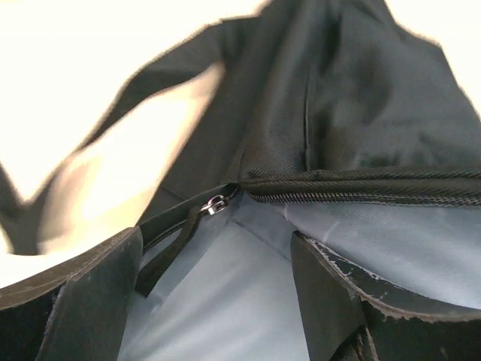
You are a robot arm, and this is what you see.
- I need the approach-axis distance from the fingertips to the bag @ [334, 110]. Answer in mm. Just the number.
= 99
- Could you tell me how far to the left or right the bag is from the fingers (mm)? Just the number. Use signs: + is right.
= 76
